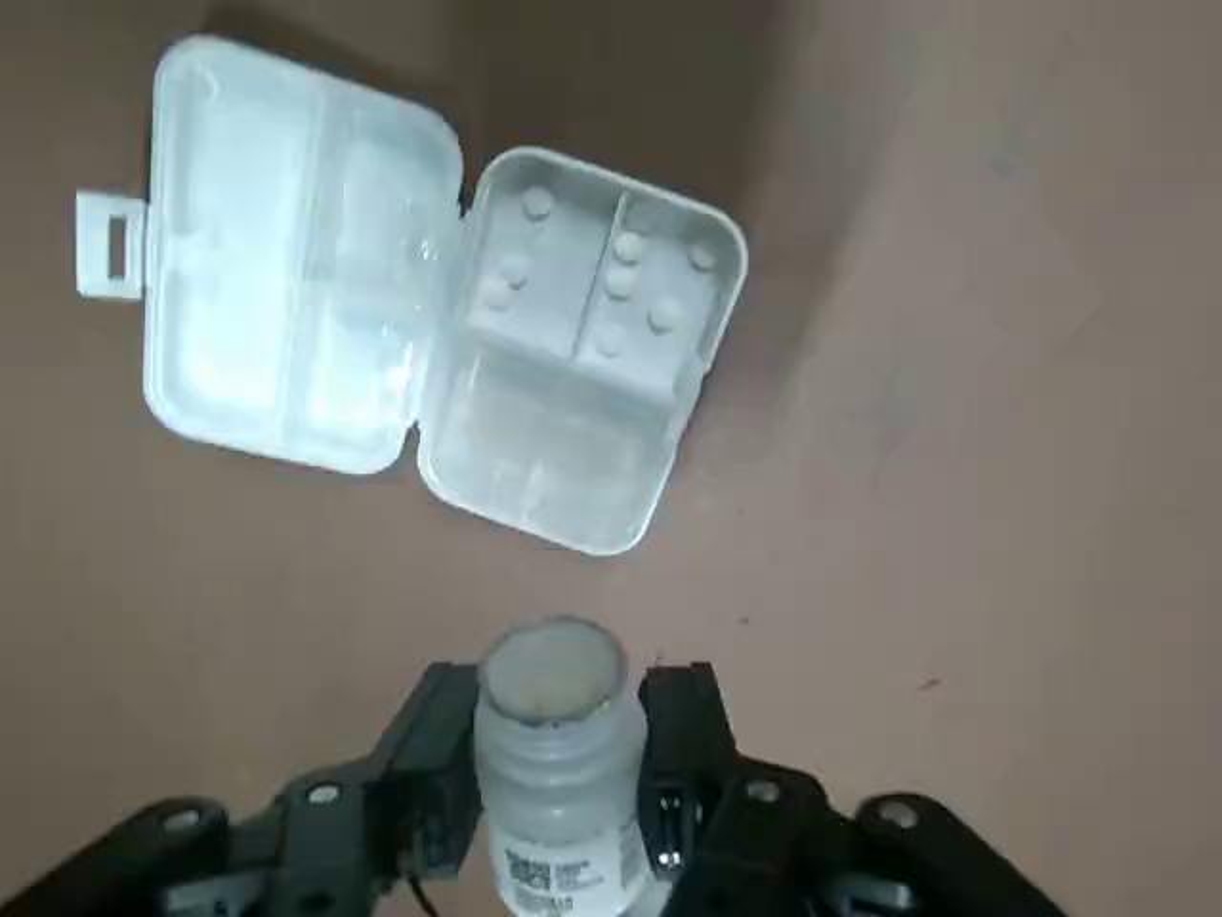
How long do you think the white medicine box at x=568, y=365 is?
6.4 inches.

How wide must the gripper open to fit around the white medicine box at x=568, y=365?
4.2 inches.

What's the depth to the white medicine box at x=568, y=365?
8.3 inches.

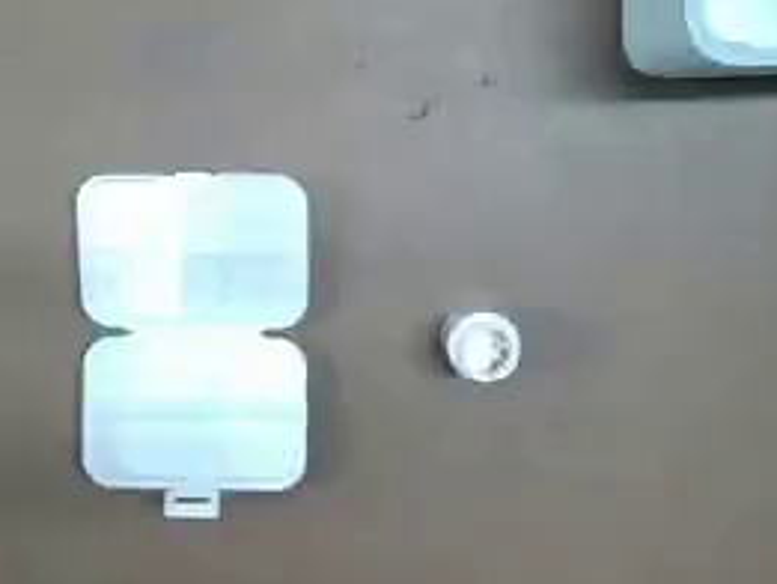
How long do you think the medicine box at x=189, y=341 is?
6.5 inches.

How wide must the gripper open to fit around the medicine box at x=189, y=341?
3.8 inches.

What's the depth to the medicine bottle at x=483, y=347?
21.1 inches.

